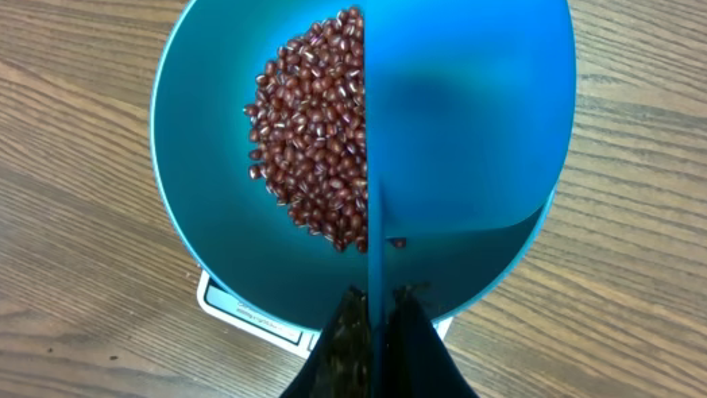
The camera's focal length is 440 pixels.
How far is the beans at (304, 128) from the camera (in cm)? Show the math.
Actual size ≈ 10.2 cm
Endpoints: (303, 34), (307, 229)
Size in pixels = sqrt((307 - 303)^2 + (229 - 34)^2) = 195 px
Depth = focal length * actual size / size in pixels = 440 * 10.2 / 195 = 23.0 cm
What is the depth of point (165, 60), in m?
0.177
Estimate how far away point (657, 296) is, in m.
0.258
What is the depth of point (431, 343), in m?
0.067
